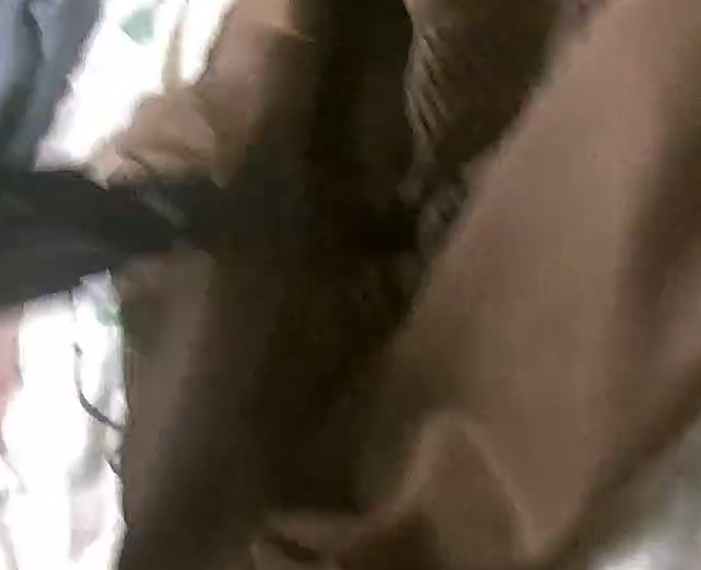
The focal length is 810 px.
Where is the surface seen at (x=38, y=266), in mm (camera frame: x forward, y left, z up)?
(165, 66, 6)

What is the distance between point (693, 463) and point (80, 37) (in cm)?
46.4

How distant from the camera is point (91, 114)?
481 mm

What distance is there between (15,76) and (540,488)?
0.441 metres

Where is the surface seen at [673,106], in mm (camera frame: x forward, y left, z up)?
(178, -73, 44)

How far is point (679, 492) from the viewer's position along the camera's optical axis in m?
0.203

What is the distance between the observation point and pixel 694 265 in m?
0.182

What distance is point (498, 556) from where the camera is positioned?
20.6 centimetres

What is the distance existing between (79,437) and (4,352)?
11.0cm

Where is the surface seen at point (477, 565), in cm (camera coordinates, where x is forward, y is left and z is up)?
(20.8, -3.3, -7.5)

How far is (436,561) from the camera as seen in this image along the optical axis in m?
0.212

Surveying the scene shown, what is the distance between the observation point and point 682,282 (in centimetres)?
18.3

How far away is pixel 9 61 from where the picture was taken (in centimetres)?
50.3

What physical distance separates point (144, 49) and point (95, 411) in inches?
8.56

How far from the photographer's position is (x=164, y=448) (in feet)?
0.693

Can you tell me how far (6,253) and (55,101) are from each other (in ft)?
1.253

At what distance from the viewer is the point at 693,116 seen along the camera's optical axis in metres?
0.177
